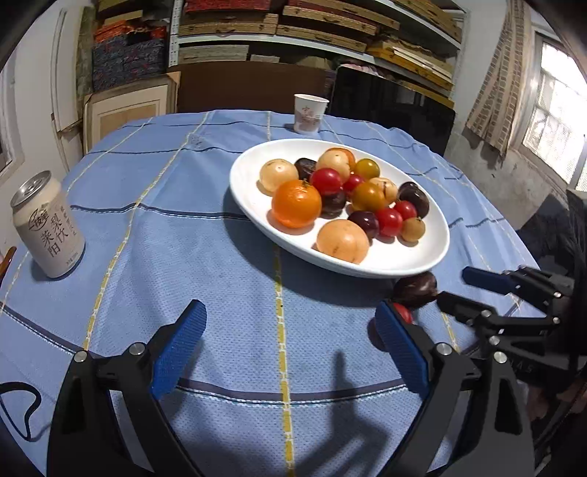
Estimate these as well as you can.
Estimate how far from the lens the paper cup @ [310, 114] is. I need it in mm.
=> The depth is 407 mm.
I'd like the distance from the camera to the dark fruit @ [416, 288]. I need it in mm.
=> Approximately 146 mm.
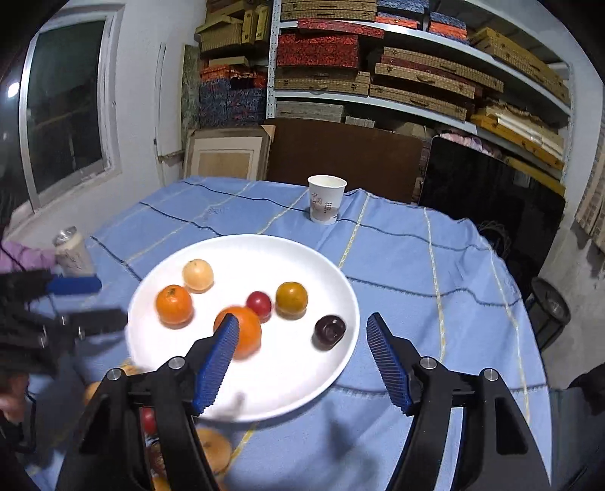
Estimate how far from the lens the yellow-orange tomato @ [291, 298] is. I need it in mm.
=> The depth is 244 mm.
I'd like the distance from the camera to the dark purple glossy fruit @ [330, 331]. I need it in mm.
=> Approximately 215 mm.
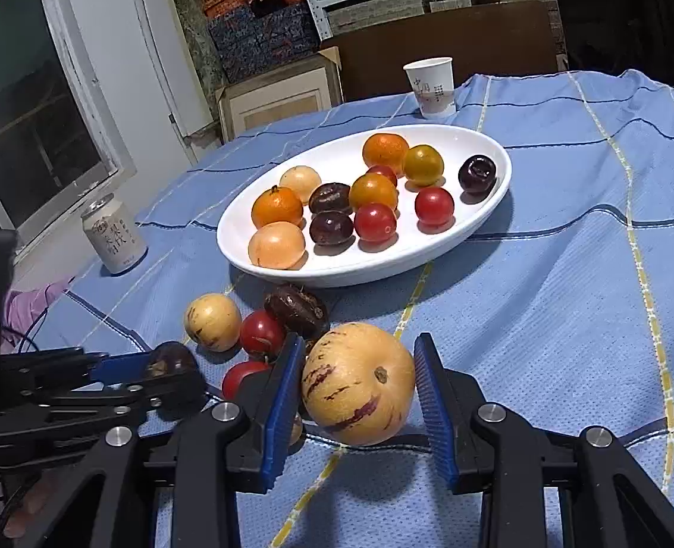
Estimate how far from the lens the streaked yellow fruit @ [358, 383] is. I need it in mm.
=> The depth is 105 mm.
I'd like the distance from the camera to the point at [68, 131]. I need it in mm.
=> Approximately 1104 mm.
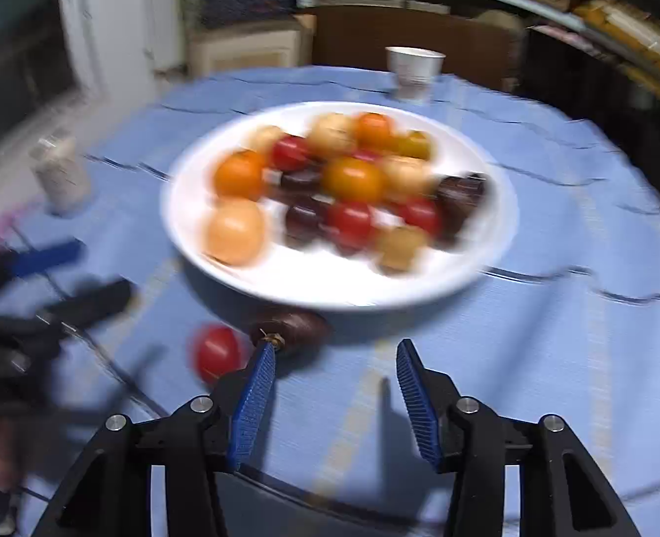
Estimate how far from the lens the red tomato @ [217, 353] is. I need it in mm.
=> The depth is 131 mm.
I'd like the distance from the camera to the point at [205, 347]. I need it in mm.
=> Approximately 132 mm.
